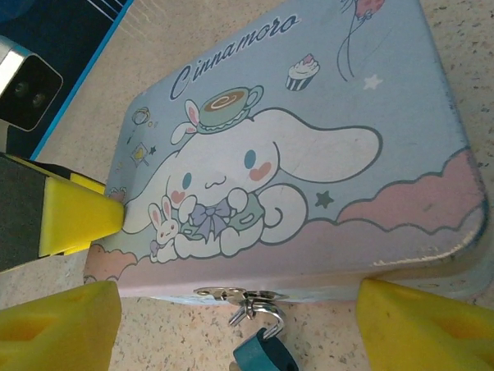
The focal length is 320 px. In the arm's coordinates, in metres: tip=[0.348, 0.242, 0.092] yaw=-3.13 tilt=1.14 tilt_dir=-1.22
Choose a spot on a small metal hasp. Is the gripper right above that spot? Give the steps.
Small metal hasp: at (232, 294)
Where the gripper would land: (342, 328)
Error right in the image: about -0.019 m
Error up in the image: about 0.007 m
Image right, in the arm's axes = (cos(yaw), sin(yaw)) = (cos(-3.13), sin(-3.13)) = (-1.000, -0.012)
Image up, in the arm's axes = (-sin(yaw), cos(yaw)) = (0.012, -1.000)
Move = error right * image right + error up * image up = -0.019 * (-1.000, -0.012) + 0.007 * (0.012, -1.000) = (0.019, -0.007) m
New position = tip + move = (0.348, 0.242) + (0.019, -0.007) = (0.367, 0.235) m
Length of the move = sqrt(0.019^2 + (-0.007)^2) = 0.02025 m
Lined up (within 0.02 m)? 0.02025 >= 0.02, so no
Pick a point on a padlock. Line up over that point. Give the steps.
Padlock: at (261, 355)
Where the gripper would land: (342, 328)
Error right in the image: about -0.030 m
Error up in the image: about -0.012 m
Image right, in the arm's axes = (cos(yaw), sin(yaw)) = (cos(-3.13), sin(-3.13)) = (-1.000, -0.012)
Image up, in the arm's axes = (-sin(yaw), cos(yaw)) = (0.012, -1.000)
Move = error right * image right + error up * image up = -0.030 * (-1.000, -0.012) + (-0.012) * (0.012, -1.000) = (0.030, 0.012) m
New position = tip + move = (0.348, 0.242) + (0.030, 0.012) = (0.378, 0.254) m
Length of the move = sqrt(0.030^2 + 0.012^2) = 0.032 m
Lined up before moving (within 0.02 m)? 0.032 >= 0.02, so no
